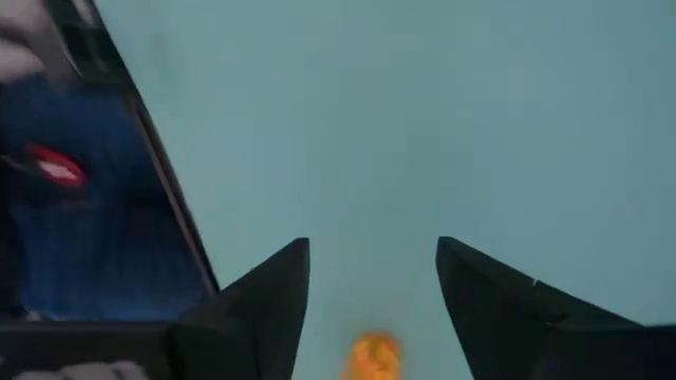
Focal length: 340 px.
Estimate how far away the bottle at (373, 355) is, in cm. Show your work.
Actual size ≈ 3.8 cm
Edges: (350, 355), (400, 355)
Size in pixels = 400 − 350 = 50 px
Distance from the camera = focal length × actual size ÷ size in pixels = 340 × 3.8 ÷ 50 = 25.8 cm
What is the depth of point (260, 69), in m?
0.23
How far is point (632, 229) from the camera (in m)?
0.19
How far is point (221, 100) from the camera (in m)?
0.24
